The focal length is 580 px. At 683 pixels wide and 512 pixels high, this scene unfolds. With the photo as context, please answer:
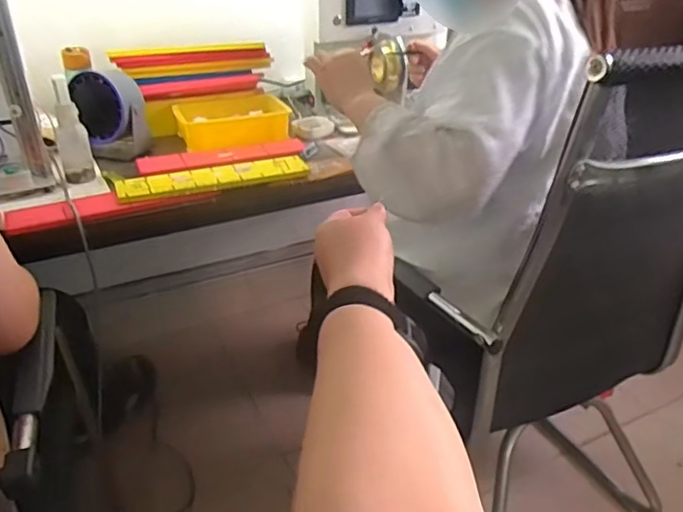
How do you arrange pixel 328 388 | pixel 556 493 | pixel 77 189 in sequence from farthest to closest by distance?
1. pixel 556 493
2. pixel 77 189
3. pixel 328 388

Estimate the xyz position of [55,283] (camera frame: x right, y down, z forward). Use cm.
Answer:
(-59.0, 5.6, 120.2)

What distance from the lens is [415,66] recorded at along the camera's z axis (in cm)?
114.4

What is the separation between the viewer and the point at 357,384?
0.325m

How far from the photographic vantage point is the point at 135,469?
1314mm

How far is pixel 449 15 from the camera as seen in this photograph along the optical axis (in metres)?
0.895

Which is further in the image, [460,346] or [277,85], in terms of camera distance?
[277,85]

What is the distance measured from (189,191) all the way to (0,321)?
0.426 m

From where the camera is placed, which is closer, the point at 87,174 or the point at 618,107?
the point at 618,107

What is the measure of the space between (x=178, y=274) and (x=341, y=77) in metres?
0.948

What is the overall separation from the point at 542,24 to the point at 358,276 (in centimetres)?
53.2

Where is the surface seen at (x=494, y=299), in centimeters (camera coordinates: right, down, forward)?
(21.8, 6.1, 82.9)

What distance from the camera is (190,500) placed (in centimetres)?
127.1

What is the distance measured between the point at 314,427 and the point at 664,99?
1.664 m

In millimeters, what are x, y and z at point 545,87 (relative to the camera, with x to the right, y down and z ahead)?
(271, -224, 776)

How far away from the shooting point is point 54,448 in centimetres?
84.4

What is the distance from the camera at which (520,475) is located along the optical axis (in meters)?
1.262

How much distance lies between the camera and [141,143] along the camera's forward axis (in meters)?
1.200

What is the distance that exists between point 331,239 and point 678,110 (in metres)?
1.525

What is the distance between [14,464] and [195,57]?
1.001 metres

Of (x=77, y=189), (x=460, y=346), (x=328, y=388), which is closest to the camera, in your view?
(x=328, y=388)

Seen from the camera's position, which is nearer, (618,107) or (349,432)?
(349,432)

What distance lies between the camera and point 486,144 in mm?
731
